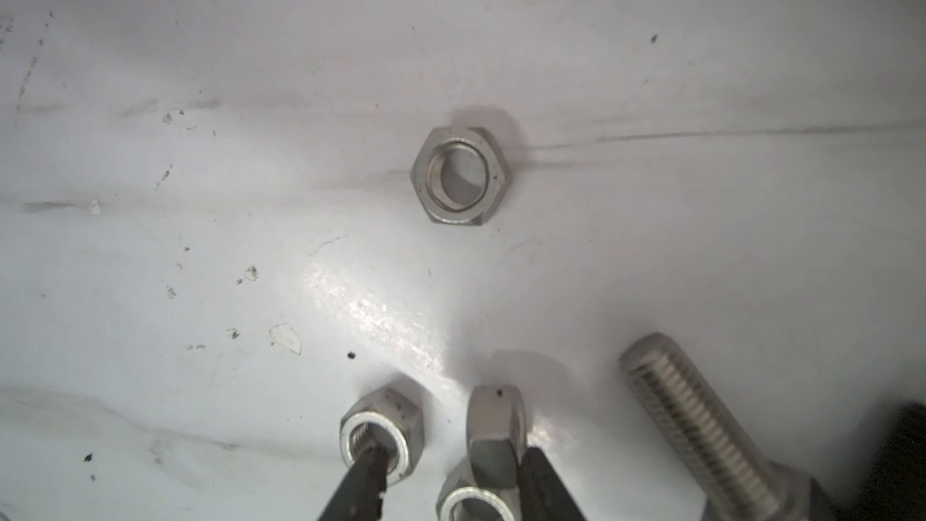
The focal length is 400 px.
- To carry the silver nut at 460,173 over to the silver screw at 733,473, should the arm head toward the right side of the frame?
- Yes.
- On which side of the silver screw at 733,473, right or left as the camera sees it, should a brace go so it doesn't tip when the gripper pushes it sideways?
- Right.
